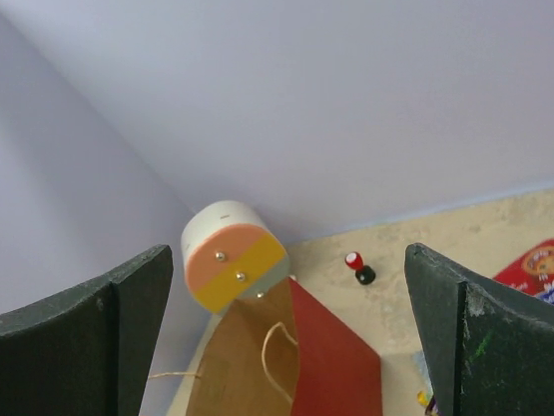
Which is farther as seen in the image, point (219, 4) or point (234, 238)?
point (234, 238)

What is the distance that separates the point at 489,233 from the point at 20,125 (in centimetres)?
99.8

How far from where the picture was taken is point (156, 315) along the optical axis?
134 mm

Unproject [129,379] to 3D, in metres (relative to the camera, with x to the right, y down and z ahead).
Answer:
(-0.042, 0.049, 0.111)

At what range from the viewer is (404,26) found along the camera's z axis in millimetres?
636

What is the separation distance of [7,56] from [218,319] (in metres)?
0.795

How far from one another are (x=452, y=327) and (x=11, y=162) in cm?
94.6

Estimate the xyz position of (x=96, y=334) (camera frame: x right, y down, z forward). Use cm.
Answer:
(-4.3, 3.0, 9.4)

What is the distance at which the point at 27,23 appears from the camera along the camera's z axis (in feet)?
2.930

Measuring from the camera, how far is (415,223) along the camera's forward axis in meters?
0.876

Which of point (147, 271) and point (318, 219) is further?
point (318, 219)

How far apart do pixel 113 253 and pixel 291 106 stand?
551 mm

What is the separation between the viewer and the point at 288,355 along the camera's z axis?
0.623 meters

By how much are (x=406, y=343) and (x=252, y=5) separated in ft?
2.169

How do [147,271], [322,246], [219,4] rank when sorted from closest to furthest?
[147,271] < [219,4] < [322,246]

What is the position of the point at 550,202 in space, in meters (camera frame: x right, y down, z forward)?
(0.511, -0.010, 0.706)

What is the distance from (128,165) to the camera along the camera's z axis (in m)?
1.043

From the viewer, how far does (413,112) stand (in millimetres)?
734

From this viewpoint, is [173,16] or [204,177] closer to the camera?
[173,16]

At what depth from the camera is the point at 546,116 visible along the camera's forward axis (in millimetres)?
657

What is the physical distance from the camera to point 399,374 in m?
0.656

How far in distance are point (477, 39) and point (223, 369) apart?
2.128 feet

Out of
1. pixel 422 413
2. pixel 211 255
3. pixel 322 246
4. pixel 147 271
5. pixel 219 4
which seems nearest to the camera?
pixel 147 271
